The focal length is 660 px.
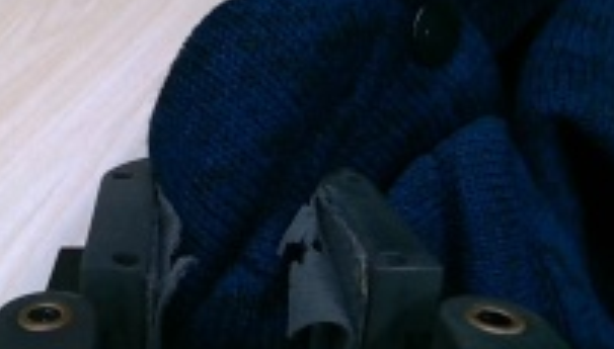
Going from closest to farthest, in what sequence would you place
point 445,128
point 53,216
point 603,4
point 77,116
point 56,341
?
point 56,341, point 445,128, point 603,4, point 53,216, point 77,116

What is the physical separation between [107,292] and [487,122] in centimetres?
6.1

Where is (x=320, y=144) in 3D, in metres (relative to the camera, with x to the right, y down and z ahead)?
(0.001, -0.004, 0.088)

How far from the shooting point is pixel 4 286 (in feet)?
0.685

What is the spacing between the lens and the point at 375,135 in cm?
9.6

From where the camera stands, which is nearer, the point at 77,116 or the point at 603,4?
the point at 603,4

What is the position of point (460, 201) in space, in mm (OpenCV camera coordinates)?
(20, 4, 96)

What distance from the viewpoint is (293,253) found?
0.288 feet

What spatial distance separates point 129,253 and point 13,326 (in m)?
0.015

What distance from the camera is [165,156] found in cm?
8.2

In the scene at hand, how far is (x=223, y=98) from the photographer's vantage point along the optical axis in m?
0.078

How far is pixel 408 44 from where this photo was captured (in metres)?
0.095

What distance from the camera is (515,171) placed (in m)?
0.099

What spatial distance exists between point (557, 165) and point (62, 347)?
75 millimetres

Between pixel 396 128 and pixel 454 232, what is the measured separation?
0.016 meters

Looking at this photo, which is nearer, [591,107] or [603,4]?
[591,107]

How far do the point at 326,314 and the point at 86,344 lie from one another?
1.18 inches

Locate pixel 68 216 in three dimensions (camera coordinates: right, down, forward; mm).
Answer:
(-85, 15, 225)

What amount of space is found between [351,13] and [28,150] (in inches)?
7.38

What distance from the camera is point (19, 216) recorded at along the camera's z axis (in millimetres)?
222

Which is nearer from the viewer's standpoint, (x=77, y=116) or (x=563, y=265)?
(x=563, y=265)

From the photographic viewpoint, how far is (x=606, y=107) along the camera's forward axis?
0.103m

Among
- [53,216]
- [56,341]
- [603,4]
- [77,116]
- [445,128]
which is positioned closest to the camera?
[56,341]
